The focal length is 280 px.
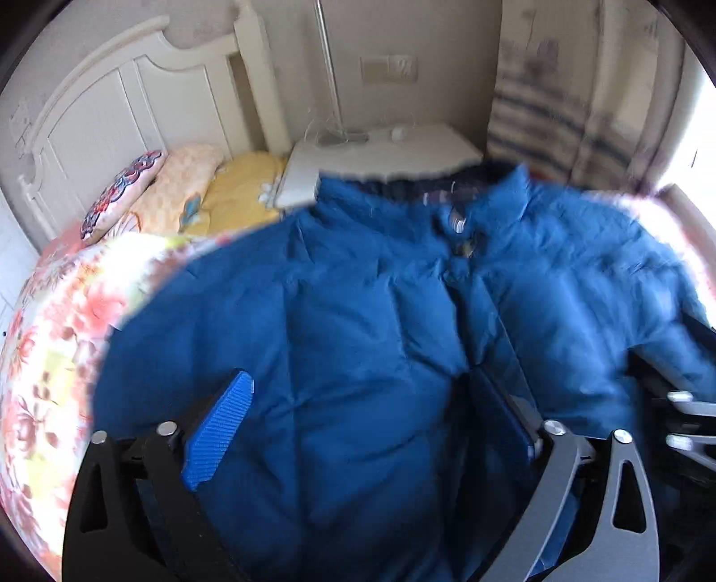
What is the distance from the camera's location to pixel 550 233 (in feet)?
0.535

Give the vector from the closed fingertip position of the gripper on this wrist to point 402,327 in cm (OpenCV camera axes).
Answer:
(2.1, -2.1, 0.1)

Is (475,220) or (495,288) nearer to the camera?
(495,288)

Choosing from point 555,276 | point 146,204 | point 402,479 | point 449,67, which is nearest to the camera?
point 402,479

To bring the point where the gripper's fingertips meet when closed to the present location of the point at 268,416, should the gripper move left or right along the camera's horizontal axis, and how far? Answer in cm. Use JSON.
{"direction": "left", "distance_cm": 3.8}

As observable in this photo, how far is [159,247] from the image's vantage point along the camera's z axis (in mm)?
258

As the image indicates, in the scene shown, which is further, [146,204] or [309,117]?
[309,117]

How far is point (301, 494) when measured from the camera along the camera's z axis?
85 millimetres

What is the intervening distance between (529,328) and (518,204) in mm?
117

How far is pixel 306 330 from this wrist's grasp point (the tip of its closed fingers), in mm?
32

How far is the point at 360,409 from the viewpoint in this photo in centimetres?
10.7

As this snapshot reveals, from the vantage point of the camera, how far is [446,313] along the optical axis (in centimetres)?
13.5

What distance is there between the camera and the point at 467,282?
0.481 ft

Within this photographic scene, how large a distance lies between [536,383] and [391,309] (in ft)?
0.264

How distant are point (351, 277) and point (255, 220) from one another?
48.4 centimetres

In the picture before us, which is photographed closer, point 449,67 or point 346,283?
point 346,283

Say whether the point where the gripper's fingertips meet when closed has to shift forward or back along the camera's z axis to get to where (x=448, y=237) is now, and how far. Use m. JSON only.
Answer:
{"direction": "forward", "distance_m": 0.045}

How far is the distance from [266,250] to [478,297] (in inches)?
5.61

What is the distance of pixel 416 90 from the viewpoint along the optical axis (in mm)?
682

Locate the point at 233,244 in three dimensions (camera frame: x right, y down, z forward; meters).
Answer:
(-0.100, -0.043, 0.205)

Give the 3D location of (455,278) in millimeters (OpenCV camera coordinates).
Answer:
(55, -12, 152)

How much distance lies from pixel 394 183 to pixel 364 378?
180mm

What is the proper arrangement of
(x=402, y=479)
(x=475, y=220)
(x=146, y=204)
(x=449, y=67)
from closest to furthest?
1. (x=402, y=479)
2. (x=475, y=220)
3. (x=146, y=204)
4. (x=449, y=67)

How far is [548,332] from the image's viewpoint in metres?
0.112

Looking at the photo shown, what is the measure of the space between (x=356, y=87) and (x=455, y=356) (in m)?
0.863

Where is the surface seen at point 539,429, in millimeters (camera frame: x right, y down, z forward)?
(56, 40, 66)

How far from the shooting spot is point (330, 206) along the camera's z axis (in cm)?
21.0
